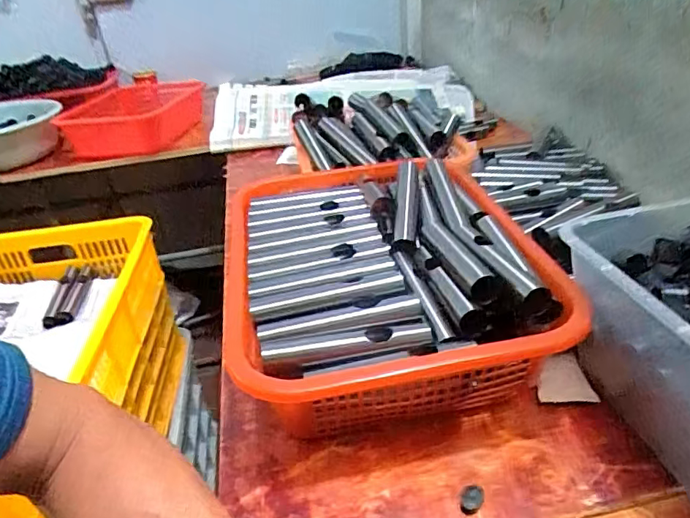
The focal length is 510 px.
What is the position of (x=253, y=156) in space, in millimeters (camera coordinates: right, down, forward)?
(-186, -210, 1038)

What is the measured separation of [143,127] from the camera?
105.8 cm

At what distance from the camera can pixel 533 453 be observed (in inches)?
16.32

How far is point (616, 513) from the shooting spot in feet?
1.196

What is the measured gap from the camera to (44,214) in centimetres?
134.7

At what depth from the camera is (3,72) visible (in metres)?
1.269

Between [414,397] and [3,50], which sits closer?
[414,397]

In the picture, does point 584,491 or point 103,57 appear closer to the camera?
point 584,491

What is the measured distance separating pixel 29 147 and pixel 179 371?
0.633 metres

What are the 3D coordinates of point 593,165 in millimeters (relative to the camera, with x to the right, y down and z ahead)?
(389, -146, 792)

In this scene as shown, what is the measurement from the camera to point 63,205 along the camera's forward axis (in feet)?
4.414

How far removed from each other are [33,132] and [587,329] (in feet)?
4.000

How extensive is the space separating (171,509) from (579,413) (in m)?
0.337

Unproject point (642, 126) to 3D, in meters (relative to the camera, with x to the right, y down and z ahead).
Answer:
(0.438, -0.195, 0.748)

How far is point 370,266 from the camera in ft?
1.609

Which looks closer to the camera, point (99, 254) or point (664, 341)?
point (664, 341)

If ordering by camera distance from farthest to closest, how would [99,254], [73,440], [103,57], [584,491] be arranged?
[103,57] → [99,254] → [584,491] → [73,440]

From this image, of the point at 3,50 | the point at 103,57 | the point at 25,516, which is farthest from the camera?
the point at 103,57

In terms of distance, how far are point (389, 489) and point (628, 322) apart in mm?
230

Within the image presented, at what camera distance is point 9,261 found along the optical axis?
97.5cm

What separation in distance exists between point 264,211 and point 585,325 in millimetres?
382

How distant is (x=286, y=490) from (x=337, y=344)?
4.84 inches

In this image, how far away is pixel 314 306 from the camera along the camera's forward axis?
453 millimetres
